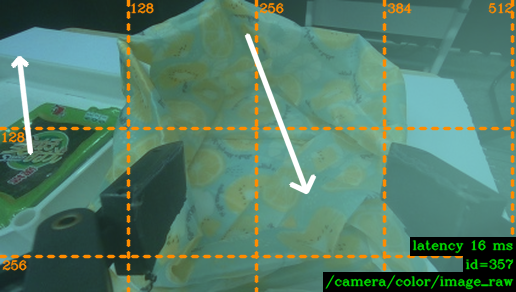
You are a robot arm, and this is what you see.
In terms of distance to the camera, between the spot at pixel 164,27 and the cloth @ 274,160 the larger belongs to the cloth @ 274,160.
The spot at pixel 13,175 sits 22.9 centimetres from the camera.
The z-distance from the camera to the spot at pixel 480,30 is 152.4 centimetres.
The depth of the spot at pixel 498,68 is 166.4 centimetres.
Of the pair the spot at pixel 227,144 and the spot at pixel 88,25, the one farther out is the spot at pixel 88,25.
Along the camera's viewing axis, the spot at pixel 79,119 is 27.8 centimetres out.
